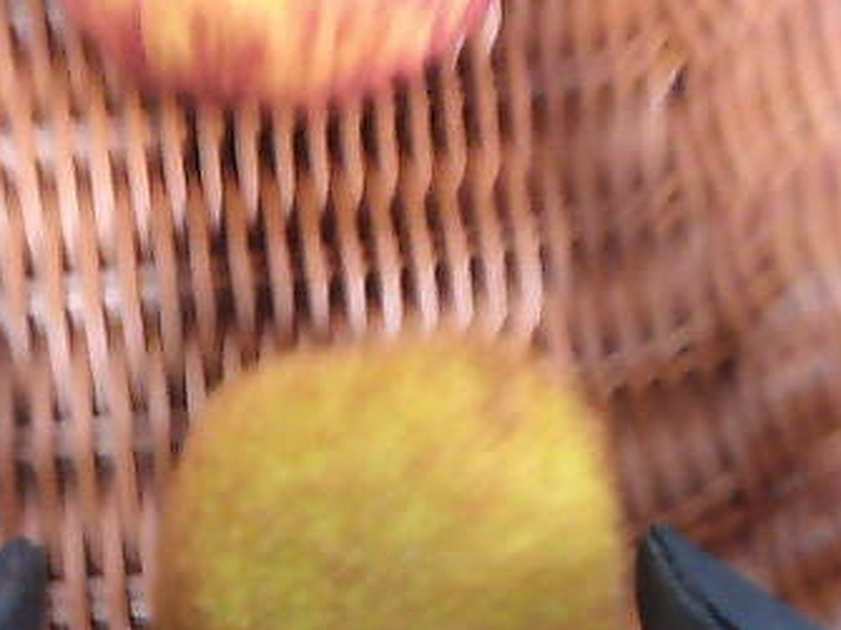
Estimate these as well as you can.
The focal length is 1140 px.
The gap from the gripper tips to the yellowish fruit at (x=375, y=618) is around 1.1cm.
